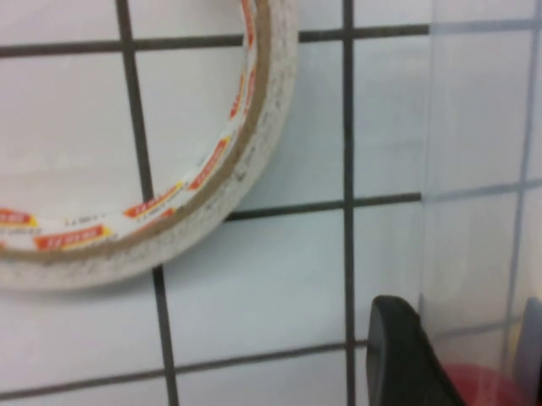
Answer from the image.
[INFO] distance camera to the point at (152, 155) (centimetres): 11.4
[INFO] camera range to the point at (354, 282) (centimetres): 13.2
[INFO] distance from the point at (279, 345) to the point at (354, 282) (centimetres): 2.6
